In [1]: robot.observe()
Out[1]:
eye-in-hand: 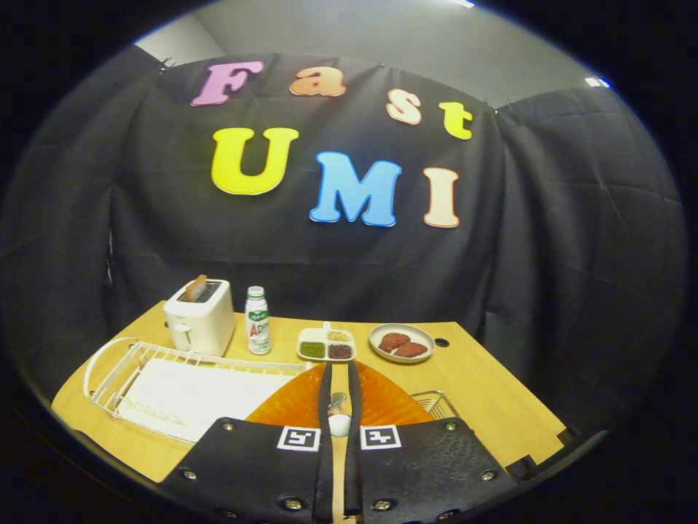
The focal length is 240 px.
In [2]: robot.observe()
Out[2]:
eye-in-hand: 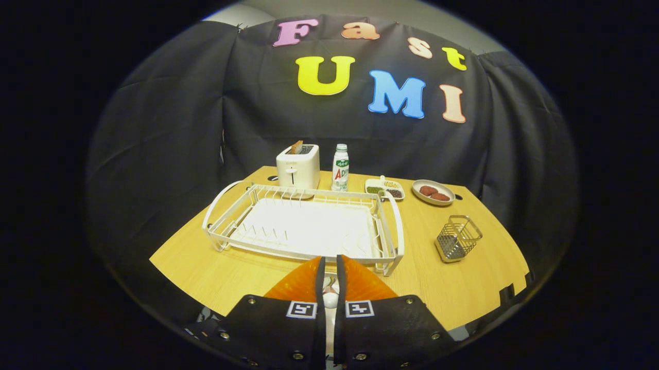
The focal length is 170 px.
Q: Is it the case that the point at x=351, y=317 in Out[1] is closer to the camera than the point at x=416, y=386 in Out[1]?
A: No
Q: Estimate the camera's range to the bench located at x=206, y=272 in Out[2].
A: Approximately 9.6 inches
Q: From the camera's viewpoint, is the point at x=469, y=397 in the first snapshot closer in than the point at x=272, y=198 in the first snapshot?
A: Yes
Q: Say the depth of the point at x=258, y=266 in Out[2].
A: Approximately 11.6 inches
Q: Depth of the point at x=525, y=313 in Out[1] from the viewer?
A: Approximately 31.5 inches
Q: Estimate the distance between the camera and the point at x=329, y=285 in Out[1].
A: Approximately 34.9 inches
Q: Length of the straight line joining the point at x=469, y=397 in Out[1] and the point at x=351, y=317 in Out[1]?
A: Approximately 23.4 inches
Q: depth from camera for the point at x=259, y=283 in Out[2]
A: Approximately 10.1 inches
